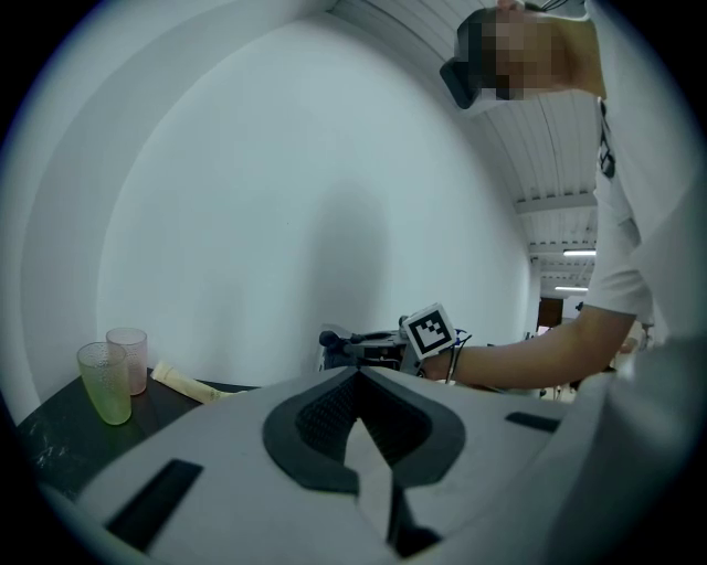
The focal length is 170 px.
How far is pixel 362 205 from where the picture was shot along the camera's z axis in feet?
1.471

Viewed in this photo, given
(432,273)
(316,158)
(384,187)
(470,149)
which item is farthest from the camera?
(470,149)

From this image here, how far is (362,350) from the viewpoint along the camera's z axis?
0.926ft

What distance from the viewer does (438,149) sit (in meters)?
0.659

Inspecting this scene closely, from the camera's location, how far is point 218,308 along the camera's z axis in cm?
28.4

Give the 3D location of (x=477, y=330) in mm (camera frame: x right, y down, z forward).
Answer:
(801, 312, 923)

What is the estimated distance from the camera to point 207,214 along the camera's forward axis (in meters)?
0.261

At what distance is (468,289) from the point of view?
0.807 m

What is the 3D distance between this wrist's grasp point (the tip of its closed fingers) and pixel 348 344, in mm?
198

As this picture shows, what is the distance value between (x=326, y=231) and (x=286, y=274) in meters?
0.143

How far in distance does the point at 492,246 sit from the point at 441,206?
0.739m

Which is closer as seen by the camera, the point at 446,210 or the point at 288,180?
the point at 288,180

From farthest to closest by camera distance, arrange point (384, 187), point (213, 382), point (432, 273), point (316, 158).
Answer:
point (432, 273), point (384, 187), point (316, 158), point (213, 382)

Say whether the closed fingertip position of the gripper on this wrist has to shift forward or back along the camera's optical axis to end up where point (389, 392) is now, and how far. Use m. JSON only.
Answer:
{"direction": "back", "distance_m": 0.037}

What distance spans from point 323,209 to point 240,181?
0.668ft

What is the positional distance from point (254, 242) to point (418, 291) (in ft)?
1.719

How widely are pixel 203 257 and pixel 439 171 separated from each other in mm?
931

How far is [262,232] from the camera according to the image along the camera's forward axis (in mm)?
325

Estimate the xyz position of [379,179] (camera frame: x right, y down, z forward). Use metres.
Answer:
(0.078, -0.329, 0.476)

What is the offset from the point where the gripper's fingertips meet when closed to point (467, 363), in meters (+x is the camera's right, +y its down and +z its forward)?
(0.186, 0.086, 0.129)

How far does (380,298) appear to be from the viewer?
0.491m

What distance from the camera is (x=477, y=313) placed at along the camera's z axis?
902mm

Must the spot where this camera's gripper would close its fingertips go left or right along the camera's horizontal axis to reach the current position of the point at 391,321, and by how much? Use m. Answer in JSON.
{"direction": "right", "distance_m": 0.109}

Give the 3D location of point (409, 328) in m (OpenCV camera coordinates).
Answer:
(0.083, 0.070, 0.244)

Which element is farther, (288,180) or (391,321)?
(391,321)

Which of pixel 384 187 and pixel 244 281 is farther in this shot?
pixel 384 187

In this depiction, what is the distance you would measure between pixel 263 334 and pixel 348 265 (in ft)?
0.869
